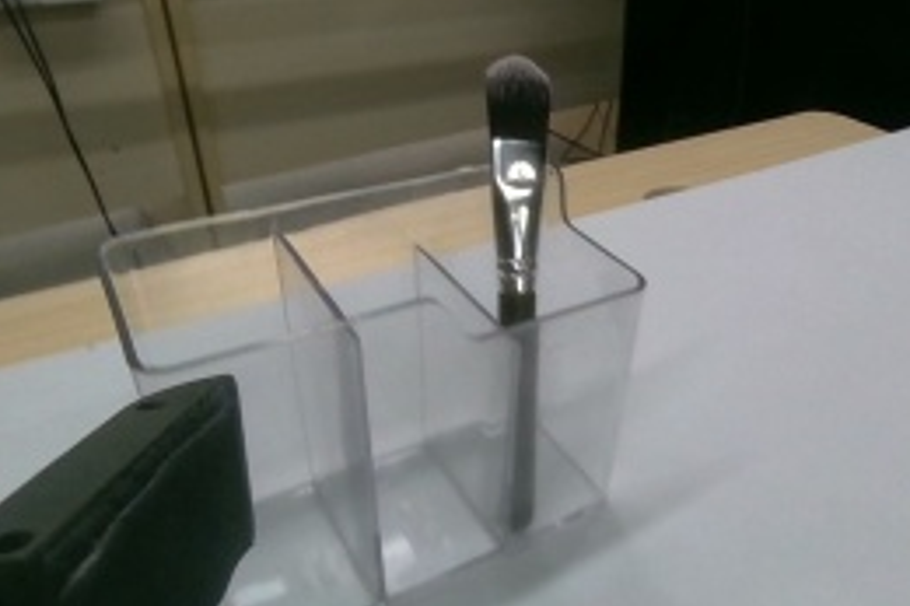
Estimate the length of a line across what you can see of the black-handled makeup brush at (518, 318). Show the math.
Physical size ≈ 14.1 cm
Edge pixels: (518, 57), (518, 530)
Apparent size = 530 - 57 = 473 px
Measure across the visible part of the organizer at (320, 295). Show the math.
Physical size ≈ 11.3 cm
Edge pixels: (343, 193), (464, 563)
Apparent size = √((464 - 343)² + (563 - 193)²) = 389 px
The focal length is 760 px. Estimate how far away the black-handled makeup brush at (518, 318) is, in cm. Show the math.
Distance from the camera = focal length · physical size / apparent size = 760 · 14.1 / 473 = 22.7 cm
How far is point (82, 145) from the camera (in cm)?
123.7
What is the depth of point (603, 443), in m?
0.234
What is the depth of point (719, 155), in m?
0.559
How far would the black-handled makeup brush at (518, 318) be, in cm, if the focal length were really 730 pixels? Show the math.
Distance from the camera = focal length · physical size / apparent size = 730 · 14.1 / 473 = 21.8 cm
